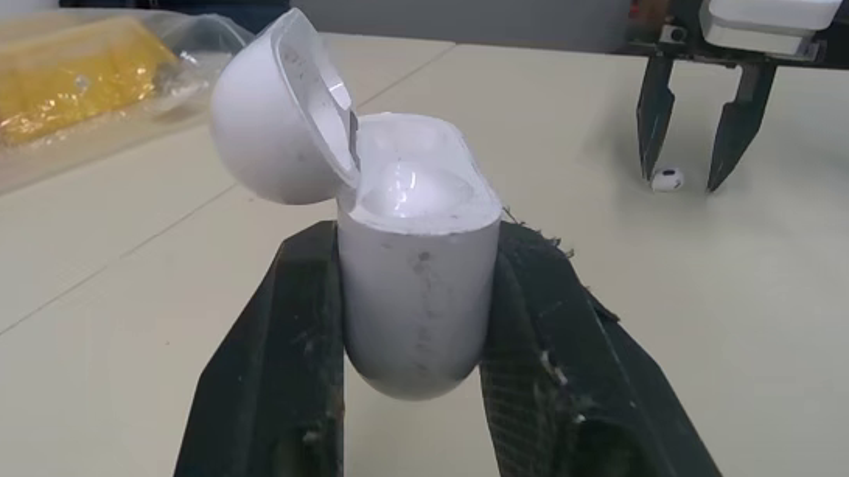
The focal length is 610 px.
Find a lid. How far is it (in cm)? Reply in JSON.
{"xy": [282, 104], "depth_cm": 7.2}
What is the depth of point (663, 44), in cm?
30.8
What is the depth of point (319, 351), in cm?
6.3
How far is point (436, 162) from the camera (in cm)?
8.1
